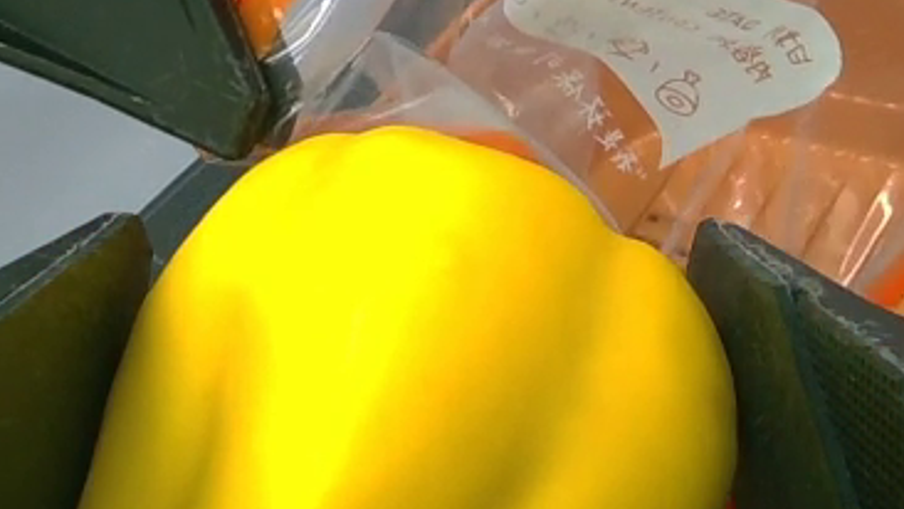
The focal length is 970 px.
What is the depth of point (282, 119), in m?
0.16
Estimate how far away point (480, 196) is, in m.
0.10
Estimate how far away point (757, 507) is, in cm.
11.3
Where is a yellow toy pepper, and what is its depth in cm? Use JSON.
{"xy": [411, 480], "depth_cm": 8.7}
